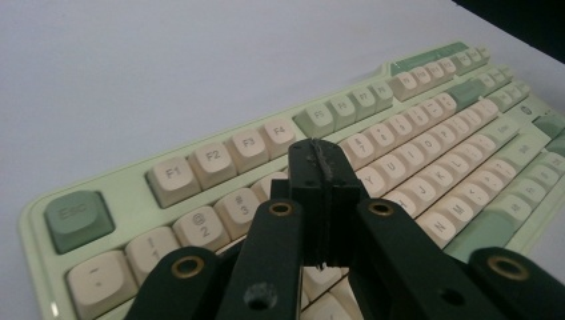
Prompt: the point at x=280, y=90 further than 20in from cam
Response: No.

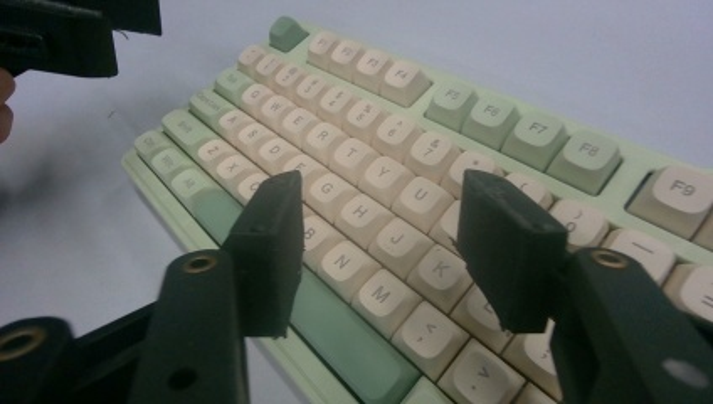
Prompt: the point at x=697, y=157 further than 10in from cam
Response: No.

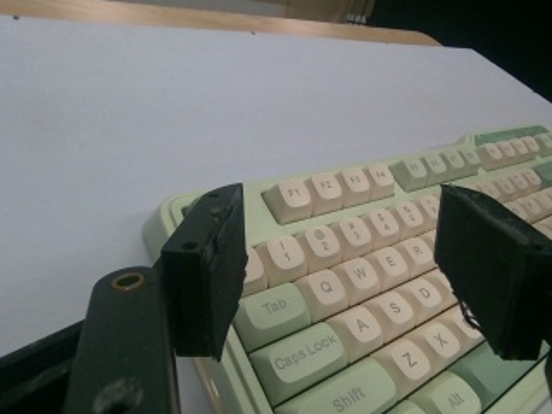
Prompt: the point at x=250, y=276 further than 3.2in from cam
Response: Yes.

